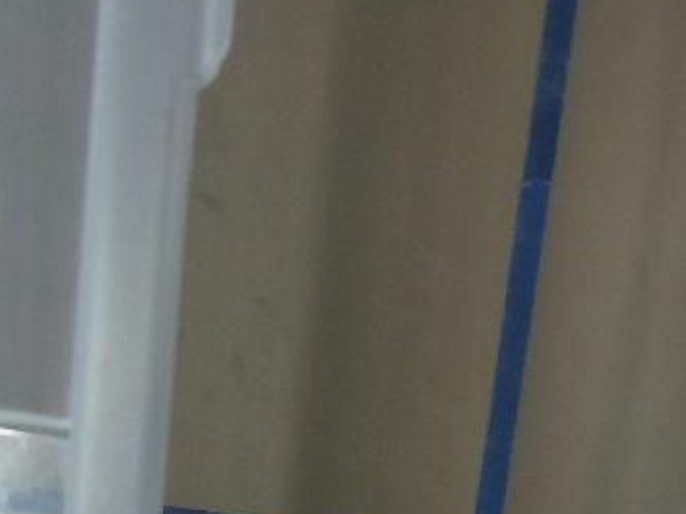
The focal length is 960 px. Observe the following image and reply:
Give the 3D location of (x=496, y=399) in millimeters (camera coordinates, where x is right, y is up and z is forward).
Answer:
(53, -50, 330)

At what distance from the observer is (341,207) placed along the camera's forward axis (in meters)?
0.326

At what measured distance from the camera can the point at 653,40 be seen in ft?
1.011

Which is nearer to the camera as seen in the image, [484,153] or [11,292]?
[484,153]

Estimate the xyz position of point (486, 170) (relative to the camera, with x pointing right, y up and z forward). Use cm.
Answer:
(4.8, 2.9, 32.0)

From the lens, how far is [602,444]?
328mm

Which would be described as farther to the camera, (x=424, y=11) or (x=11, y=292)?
(x=11, y=292)

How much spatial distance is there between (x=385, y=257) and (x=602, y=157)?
0.080 metres

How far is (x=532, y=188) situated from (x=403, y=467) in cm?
10.7

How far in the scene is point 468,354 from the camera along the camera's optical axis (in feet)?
1.079

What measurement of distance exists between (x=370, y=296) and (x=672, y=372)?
107 millimetres

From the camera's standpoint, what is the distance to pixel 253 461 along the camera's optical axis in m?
0.342

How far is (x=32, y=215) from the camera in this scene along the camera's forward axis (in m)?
0.338

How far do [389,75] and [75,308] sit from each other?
0.441 feet

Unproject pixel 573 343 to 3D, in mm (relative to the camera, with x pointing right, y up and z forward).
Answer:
(79, -30, 324)

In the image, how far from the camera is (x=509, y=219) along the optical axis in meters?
0.321

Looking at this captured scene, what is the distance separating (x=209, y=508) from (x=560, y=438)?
0.127m

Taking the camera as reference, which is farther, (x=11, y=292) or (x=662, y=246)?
(x=11, y=292)

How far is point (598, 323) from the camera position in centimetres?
32.3

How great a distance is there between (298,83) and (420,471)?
0.140 metres

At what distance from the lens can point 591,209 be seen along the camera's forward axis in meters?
0.318
